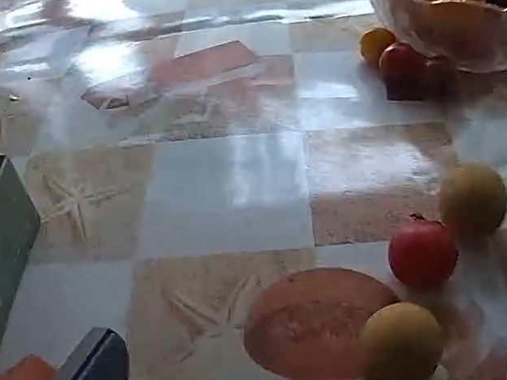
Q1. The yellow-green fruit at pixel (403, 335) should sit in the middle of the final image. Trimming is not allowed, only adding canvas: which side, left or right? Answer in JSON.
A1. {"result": "right"}

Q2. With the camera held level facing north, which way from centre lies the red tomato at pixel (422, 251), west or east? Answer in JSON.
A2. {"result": "east"}

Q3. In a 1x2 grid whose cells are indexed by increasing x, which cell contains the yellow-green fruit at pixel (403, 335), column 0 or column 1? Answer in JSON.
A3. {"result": "column 1"}

